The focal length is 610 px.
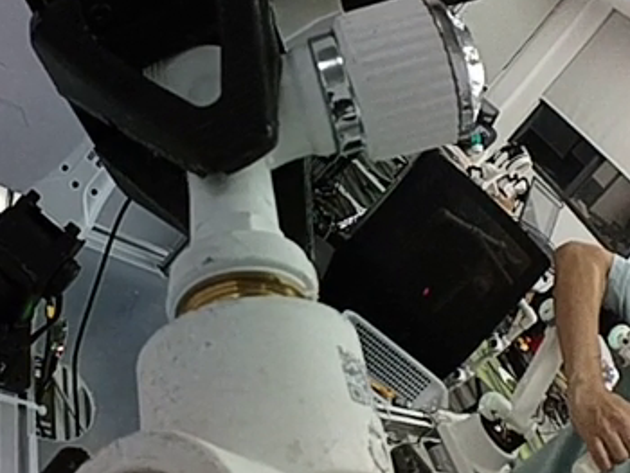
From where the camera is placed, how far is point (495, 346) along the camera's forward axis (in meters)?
1.72

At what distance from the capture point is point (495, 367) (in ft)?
5.39

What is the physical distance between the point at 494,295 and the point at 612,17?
15.122ft

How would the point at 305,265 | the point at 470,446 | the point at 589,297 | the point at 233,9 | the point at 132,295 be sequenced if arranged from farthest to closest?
the point at 470,446
the point at 589,297
the point at 132,295
the point at 233,9
the point at 305,265

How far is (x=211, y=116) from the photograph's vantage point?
11.9 cm

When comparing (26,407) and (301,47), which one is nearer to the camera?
(301,47)

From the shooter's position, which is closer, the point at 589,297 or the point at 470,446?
the point at 589,297

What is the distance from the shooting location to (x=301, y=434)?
0.08 meters

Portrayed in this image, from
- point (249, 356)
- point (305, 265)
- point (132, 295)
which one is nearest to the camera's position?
point (249, 356)

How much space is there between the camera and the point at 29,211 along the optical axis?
0.49 meters

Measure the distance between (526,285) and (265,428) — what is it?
1.68 m

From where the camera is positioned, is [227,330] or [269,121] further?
[269,121]

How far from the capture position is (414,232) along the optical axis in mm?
1689

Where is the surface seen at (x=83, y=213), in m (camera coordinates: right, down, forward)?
(-0.201, -0.018, 0.507)

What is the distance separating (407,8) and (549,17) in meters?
5.90

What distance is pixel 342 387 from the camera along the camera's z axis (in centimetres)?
9.3

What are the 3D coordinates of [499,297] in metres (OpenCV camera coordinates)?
(0.518, 0.178, 1.672)

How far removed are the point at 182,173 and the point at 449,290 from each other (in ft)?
5.29

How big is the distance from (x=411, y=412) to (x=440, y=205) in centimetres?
82.3

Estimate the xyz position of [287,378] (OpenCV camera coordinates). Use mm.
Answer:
(-4, 21, 89)

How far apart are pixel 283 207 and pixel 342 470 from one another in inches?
2.95

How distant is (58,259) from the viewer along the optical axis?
50.9cm

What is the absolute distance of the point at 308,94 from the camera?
0.13 meters
